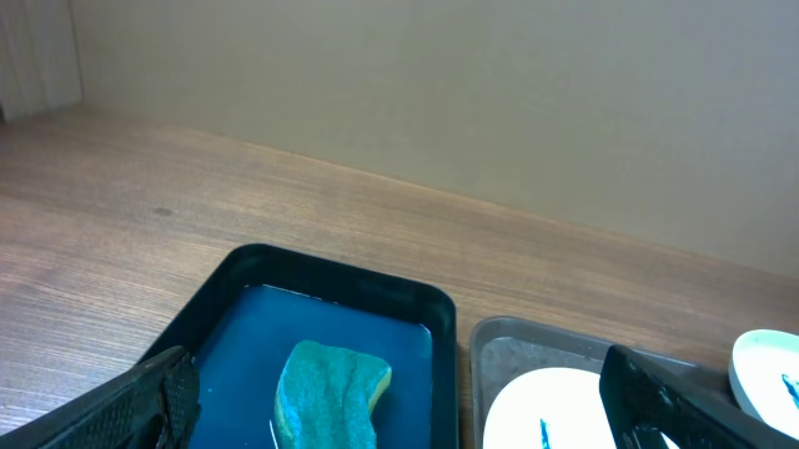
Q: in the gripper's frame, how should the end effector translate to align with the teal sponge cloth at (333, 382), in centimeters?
Left: 4 cm; down: 13 cm.
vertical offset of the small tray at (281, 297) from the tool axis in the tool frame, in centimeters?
Down: 14 cm.
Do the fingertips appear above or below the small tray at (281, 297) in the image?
Below.
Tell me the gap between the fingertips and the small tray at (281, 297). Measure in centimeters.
About 27 cm.
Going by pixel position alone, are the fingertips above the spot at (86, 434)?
Yes.
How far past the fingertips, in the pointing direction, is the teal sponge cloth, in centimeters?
About 11 cm.
